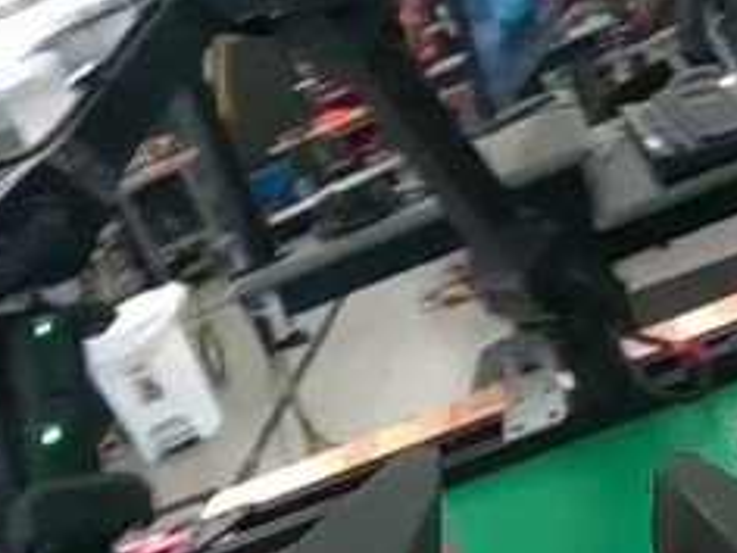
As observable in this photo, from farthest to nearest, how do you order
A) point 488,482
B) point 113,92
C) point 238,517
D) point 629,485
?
point 238,517
point 488,482
point 629,485
point 113,92

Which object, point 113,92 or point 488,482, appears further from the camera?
point 488,482

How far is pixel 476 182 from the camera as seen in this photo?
2.344 feet

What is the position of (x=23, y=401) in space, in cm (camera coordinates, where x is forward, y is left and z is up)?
(53.9, 17.7, -6.5)

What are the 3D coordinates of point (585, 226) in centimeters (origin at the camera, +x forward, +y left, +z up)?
(113.9, -24.9, 5.6)

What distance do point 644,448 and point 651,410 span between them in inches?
2.25

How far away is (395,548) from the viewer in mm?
80

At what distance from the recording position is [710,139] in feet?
3.705

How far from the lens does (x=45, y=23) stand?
17.138 ft

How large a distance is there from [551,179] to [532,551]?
0.613 meters

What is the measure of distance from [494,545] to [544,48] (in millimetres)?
915

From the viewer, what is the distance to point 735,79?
147.2 cm

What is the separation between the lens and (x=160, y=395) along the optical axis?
13.165ft

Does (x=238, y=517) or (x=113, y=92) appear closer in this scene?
(x=113, y=92)

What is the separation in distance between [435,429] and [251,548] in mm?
185

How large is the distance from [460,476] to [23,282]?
1.277ft

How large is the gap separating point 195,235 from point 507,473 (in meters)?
4.796

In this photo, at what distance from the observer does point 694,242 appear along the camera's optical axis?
1114mm

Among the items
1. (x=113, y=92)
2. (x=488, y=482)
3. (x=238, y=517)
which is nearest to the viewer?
(x=113, y=92)

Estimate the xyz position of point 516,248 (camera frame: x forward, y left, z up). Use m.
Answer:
(0.728, -0.108, 0.020)

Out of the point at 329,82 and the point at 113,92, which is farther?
the point at 329,82

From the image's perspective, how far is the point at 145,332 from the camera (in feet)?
13.003

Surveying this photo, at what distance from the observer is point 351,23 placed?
651mm
